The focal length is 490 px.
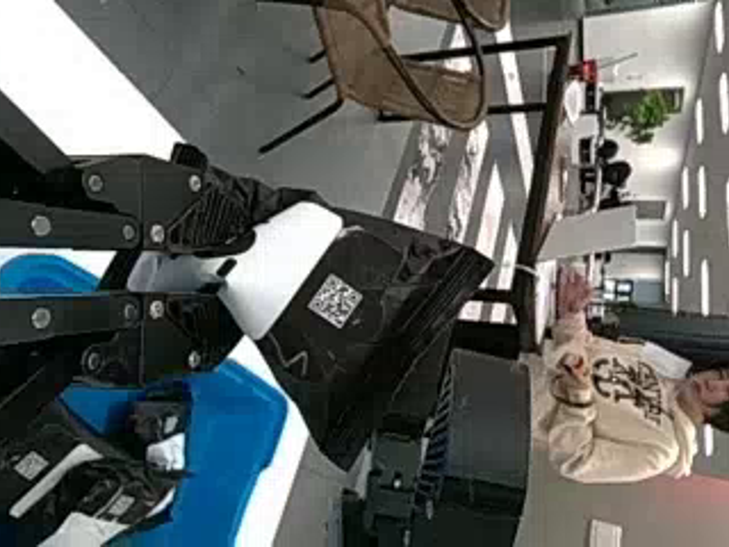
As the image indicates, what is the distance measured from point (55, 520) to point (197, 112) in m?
1.35

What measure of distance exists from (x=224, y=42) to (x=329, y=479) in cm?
185.2

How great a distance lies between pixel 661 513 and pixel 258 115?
2.26m

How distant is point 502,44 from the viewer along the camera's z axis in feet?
6.36

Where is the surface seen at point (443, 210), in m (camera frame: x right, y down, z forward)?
(0.551, -0.436, 3.395)

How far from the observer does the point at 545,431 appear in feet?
4.72

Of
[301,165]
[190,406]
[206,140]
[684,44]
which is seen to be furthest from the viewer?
[684,44]

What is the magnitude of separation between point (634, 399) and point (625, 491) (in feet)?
2.90

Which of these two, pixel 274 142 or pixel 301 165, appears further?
pixel 301 165

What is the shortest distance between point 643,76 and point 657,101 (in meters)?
0.61

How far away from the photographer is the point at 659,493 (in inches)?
78.64

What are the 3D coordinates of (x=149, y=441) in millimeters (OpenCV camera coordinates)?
(-184, 144, 441)

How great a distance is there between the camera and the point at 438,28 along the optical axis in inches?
128.69

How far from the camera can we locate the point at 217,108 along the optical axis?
5.166 feet

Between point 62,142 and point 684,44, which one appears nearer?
point 62,142

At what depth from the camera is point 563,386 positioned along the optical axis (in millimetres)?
1408

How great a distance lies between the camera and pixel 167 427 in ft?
1.51

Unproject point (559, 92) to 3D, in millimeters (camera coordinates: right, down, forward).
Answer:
(681, -635, 1658)

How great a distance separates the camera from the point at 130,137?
0.46 metres

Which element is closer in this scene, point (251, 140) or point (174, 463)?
point (174, 463)

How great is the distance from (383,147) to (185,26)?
4.204 feet

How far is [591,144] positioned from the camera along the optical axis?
792.2 centimetres

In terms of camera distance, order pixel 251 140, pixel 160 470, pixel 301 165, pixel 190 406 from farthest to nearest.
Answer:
pixel 301 165
pixel 251 140
pixel 190 406
pixel 160 470
